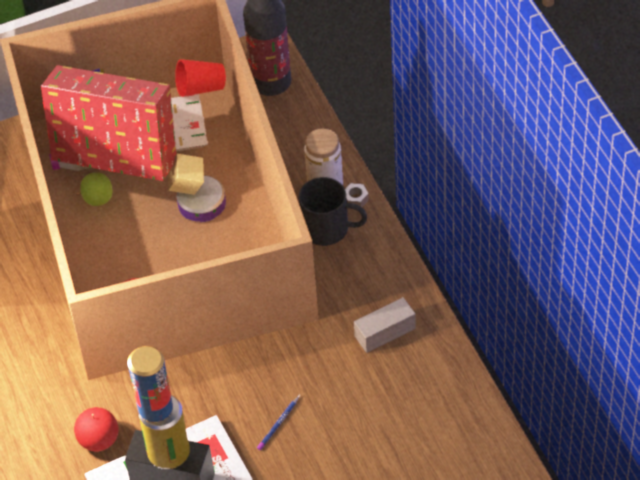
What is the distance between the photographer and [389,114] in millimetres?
4667

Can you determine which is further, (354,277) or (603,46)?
(603,46)

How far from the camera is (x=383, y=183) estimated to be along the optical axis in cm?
454.5

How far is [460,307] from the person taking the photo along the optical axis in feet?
14.123

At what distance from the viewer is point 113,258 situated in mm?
3568

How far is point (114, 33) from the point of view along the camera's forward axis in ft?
11.978

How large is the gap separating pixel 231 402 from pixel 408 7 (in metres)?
0.934

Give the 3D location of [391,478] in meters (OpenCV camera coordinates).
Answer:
(0.114, 0.381, 3.275)

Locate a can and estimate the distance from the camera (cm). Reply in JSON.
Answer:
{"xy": [150, 383], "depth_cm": 300.0}

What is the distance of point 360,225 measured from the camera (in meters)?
3.552

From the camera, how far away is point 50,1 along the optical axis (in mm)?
4937

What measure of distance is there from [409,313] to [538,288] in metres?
0.422

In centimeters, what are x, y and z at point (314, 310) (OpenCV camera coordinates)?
(-0.9, 11.8, 344.6)

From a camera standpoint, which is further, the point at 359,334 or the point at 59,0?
the point at 59,0

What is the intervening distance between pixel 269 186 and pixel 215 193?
3.98 inches

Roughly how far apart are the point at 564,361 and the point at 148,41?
95.7 centimetres

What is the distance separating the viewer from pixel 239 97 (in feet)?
12.068
